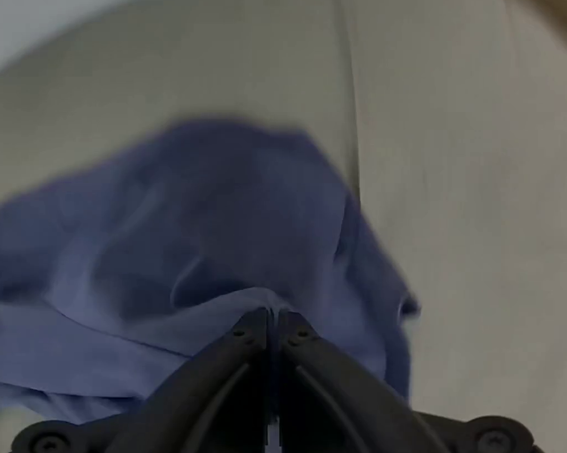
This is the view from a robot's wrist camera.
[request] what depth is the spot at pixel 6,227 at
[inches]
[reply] About 9.6 inches.
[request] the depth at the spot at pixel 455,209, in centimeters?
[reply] 18.6 centimeters, roughly.
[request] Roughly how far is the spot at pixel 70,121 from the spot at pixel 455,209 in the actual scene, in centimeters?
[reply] 37.5 centimeters
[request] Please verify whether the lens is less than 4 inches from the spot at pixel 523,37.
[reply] No
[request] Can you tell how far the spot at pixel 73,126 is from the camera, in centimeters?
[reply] 27.8 centimeters from the camera.
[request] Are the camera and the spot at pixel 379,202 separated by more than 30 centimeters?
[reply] No
